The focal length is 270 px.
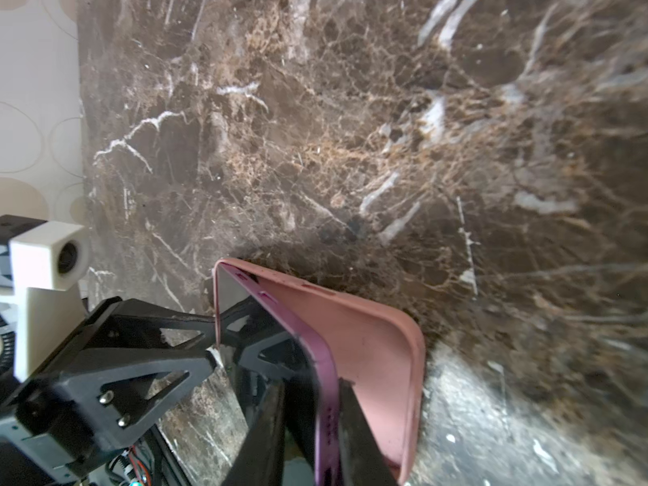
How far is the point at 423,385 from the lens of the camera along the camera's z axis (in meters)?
0.119

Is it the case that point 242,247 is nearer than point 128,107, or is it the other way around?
point 242,247

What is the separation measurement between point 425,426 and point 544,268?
0.078 m

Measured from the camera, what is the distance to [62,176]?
476 millimetres

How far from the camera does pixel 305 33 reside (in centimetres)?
14.2

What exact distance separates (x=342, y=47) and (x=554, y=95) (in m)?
0.088

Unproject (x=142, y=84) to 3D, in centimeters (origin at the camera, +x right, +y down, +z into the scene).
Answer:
(-19.0, -15.4, 27.2)

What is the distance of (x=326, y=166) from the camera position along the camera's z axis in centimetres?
14.1

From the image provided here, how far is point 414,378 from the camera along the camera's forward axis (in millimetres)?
115

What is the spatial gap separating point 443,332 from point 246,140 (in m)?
0.154

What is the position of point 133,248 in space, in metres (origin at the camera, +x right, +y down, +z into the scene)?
(-0.240, 0.007, 0.328)

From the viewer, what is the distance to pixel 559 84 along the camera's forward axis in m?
0.087

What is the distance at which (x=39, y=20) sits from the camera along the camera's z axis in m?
0.412

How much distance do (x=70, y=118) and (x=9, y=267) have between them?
0.493 metres

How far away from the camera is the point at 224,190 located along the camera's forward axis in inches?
7.80

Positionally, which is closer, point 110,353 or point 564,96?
point 564,96

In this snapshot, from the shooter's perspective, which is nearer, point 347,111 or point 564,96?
point 564,96
